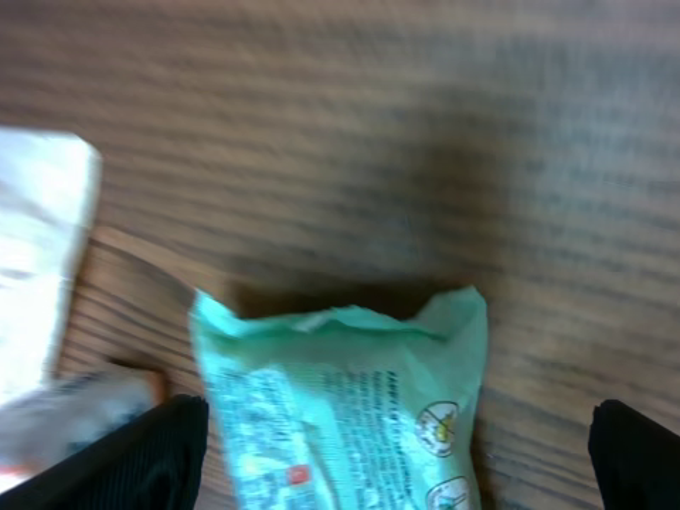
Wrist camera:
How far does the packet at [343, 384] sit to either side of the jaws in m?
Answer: left: 0.013
